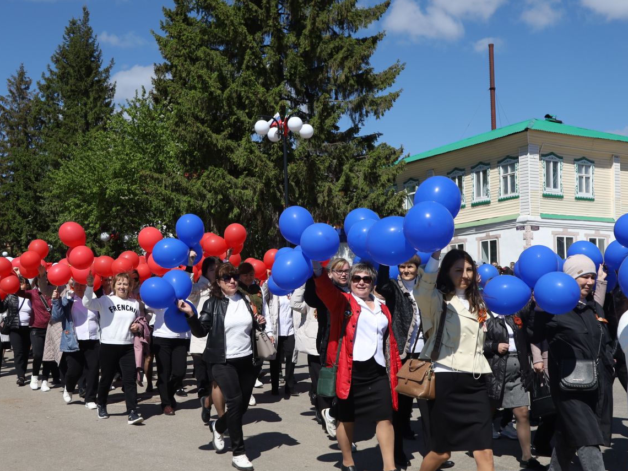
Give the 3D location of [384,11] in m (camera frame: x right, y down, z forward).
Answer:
(2.57, -8.01, 24.45)

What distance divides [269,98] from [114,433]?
1679 centimetres

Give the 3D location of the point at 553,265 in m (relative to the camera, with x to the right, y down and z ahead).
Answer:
(2.01, 0.25, 5.48)

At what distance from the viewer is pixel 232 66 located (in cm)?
2389

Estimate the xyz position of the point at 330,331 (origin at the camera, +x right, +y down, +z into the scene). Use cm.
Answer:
(15, 88, 614)

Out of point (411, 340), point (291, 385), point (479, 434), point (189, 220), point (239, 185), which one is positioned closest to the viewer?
point (479, 434)

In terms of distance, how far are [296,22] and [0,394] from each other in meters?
17.3

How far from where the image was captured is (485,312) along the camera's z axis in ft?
15.2

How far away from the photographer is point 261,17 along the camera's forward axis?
79.2 feet

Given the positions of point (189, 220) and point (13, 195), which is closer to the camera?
point (189, 220)

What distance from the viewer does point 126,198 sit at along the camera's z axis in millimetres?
36207

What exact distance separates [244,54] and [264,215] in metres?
5.67

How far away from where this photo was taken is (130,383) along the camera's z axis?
8477mm

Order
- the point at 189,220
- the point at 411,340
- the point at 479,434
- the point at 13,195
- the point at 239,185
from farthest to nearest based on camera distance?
1. the point at 13,195
2. the point at 239,185
3. the point at 189,220
4. the point at 411,340
5. the point at 479,434

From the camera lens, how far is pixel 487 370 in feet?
14.7

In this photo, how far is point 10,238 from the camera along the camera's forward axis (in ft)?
165

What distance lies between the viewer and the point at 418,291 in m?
4.55

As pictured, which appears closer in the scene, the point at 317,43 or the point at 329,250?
the point at 329,250

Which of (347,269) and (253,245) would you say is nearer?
(347,269)

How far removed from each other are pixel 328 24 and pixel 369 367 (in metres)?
20.2

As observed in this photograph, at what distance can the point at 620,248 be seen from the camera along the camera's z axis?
6009mm

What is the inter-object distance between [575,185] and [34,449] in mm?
27750

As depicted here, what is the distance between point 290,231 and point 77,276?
381 cm
